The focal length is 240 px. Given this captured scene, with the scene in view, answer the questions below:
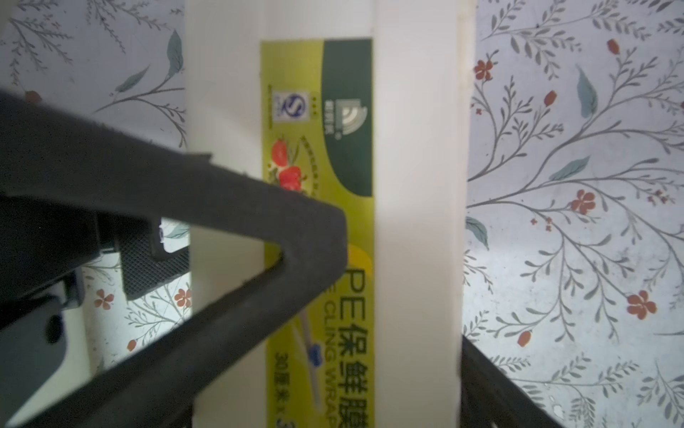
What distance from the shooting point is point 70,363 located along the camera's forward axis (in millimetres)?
154

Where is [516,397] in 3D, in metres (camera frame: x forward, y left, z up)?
(0.064, -0.048, -0.047)

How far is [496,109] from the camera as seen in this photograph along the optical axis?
0.160m

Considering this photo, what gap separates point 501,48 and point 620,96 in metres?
0.084

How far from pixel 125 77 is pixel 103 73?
16 millimetres

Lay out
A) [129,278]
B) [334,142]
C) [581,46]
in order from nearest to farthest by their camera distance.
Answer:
[334,142] < [129,278] < [581,46]

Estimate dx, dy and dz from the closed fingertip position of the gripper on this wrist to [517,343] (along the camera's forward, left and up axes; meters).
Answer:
(0.068, -0.121, -0.035)

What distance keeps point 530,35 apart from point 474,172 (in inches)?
3.59

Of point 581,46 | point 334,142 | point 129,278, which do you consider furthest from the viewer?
point 581,46

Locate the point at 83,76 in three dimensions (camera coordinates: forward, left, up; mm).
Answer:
(166, 178, 86)

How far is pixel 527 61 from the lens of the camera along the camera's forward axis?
158 mm

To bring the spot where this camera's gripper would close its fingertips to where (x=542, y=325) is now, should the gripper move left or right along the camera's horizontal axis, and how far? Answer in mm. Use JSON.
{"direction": "right", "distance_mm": 138}

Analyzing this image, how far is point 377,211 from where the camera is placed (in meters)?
0.064

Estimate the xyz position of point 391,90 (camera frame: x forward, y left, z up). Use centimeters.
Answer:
(6.0, -1.3, 2.8)

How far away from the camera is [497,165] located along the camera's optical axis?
16.0 cm

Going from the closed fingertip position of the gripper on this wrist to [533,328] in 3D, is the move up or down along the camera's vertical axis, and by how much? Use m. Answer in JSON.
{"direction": "down", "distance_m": 0.025}

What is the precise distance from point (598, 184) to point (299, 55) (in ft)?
0.684

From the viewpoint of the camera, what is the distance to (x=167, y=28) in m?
0.164

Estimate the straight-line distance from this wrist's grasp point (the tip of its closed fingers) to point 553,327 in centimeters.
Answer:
16.2

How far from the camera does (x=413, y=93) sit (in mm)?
60

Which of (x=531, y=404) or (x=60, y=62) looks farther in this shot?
(x=60, y=62)

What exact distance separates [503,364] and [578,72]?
18.9 centimetres

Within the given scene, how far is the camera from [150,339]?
0.560 ft

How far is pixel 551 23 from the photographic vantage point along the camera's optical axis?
157 millimetres

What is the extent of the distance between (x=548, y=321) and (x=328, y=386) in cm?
17.5

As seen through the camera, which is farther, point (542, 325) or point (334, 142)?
point (542, 325)

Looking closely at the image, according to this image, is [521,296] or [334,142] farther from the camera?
[521,296]
